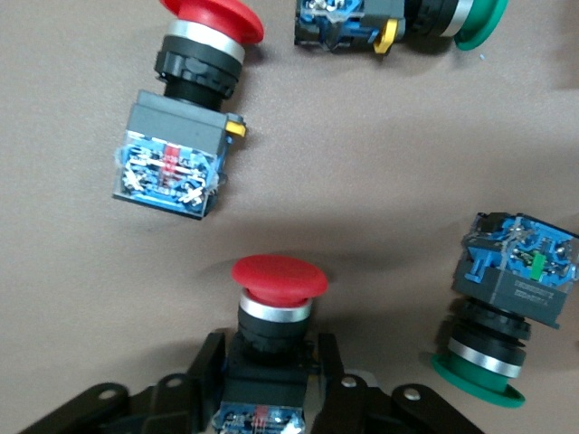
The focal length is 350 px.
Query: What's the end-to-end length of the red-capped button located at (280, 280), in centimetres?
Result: Approximately 3.8 cm.
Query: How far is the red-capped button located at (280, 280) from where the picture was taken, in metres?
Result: About 0.139 m from the camera.
